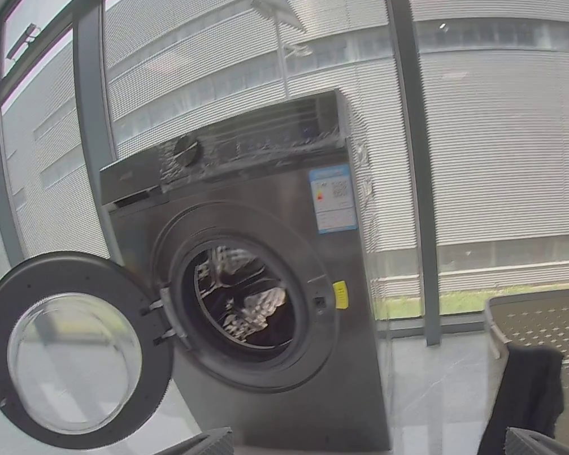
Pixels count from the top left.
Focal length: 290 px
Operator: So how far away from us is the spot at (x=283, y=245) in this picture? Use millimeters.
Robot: 556 mm
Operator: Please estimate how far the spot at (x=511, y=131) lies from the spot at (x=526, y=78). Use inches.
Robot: 8.6 in
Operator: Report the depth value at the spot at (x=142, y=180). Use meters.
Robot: 0.624 m
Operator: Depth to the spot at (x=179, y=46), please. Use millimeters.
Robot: 1292 mm
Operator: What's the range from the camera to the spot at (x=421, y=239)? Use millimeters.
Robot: 945 mm
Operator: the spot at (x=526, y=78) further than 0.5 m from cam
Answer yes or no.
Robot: yes
